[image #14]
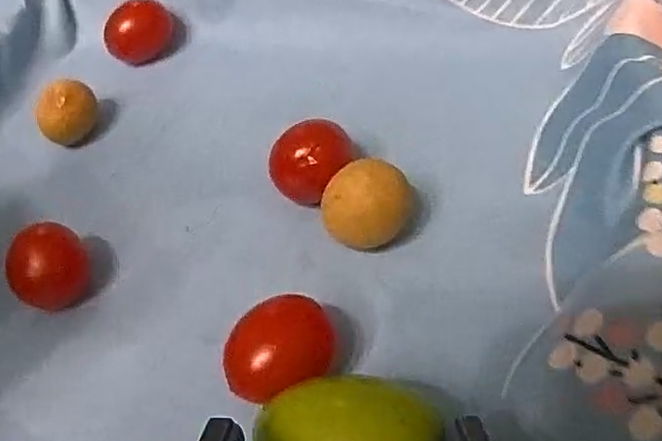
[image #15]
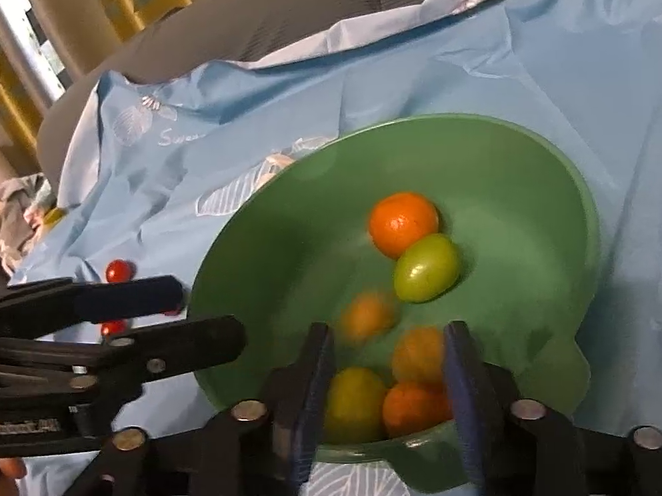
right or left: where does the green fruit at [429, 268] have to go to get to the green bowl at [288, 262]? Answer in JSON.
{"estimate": "left"}
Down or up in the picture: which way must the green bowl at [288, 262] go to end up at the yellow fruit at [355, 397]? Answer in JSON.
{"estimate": "down"}
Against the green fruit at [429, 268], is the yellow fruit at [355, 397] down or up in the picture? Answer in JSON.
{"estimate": "down"}
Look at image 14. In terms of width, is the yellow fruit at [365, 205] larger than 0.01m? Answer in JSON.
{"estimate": true}
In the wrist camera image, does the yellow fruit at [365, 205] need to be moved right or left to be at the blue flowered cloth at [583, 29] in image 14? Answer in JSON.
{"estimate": "right"}
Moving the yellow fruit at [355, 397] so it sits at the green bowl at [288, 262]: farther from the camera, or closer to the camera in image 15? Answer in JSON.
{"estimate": "farther"}
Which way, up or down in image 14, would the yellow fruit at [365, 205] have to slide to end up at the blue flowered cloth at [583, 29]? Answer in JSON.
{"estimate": "up"}
